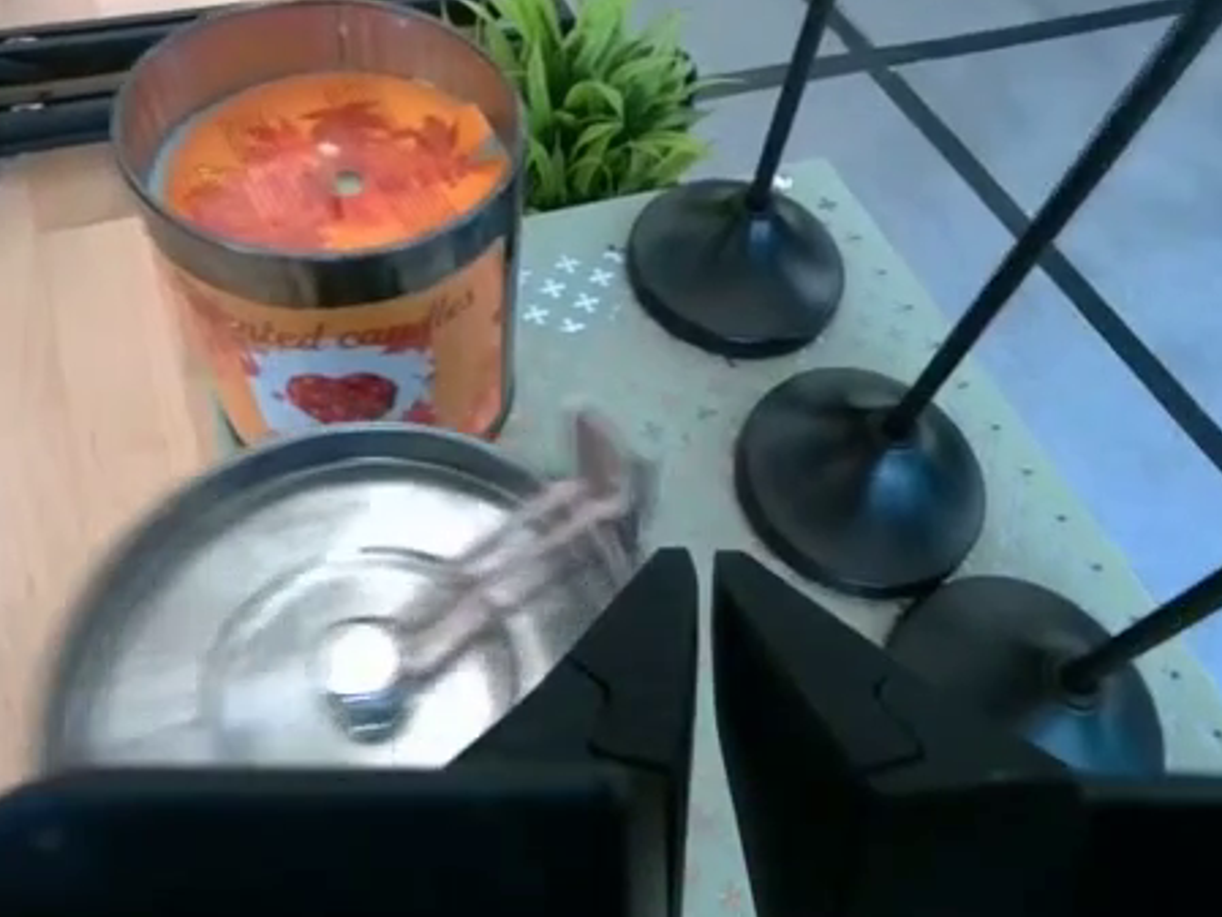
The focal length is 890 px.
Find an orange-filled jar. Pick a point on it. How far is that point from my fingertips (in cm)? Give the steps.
Where the fingertips would meet: pixel (712, 592), depth ≈ 10.9 cm
Orange-filled jar: pixel (319, 115), depth ≈ 18.9 cm
Ahead = object depth − fingertip depth = 18.9 − 10.9 = 8.0 cm
Right of the fingertips ≈ -7.6 cm
Down from the fingertips ≈ -8.8 cm
Total distance = √(ahead² + right² + down²) = √(8.0² + (-7.6)² + (-8.8)²) = 14.1 cm
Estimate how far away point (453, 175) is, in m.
0.189
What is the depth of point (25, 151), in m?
0.445
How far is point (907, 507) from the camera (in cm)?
22.8
